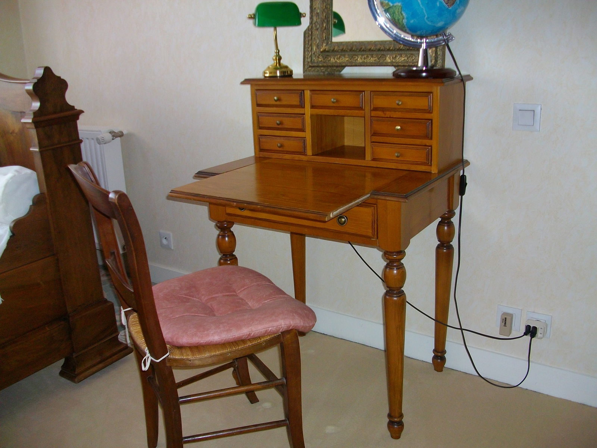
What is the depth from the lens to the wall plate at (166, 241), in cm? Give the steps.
Edge pixels: (165, 231), (166, 248)
Real size across the line of sight ≈ 8.5 cm
Size in the image = √((166 − 165)² + (248 − 231)²) = 17 px
Focal length ≈ 550 px
Distance from the camera = focal length × real size / size in the image = 550 × 8.5 / 17 = 275.0 cm
